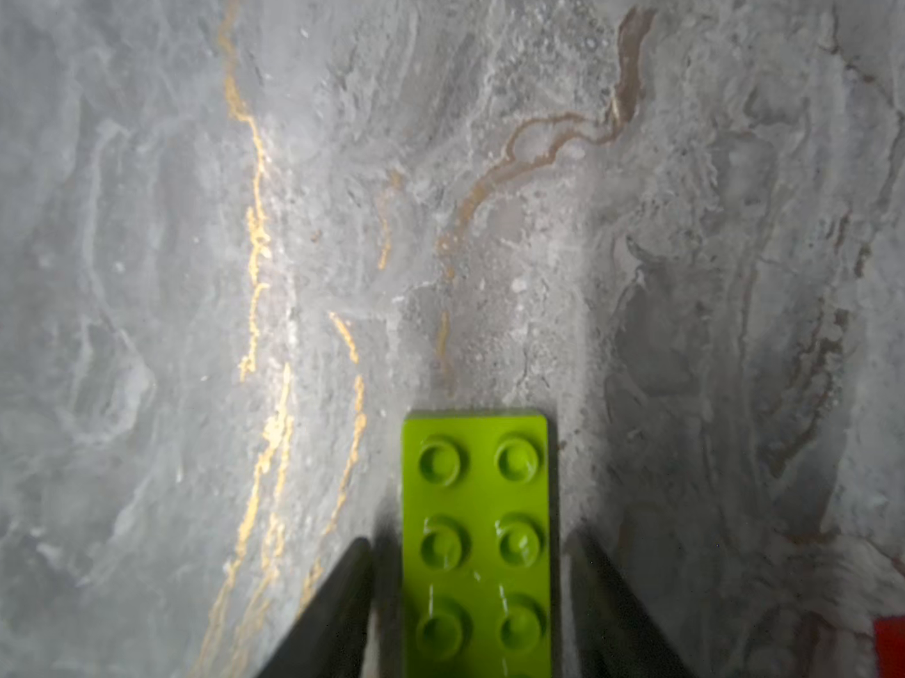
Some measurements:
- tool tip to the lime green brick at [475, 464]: 2.1 centimetres
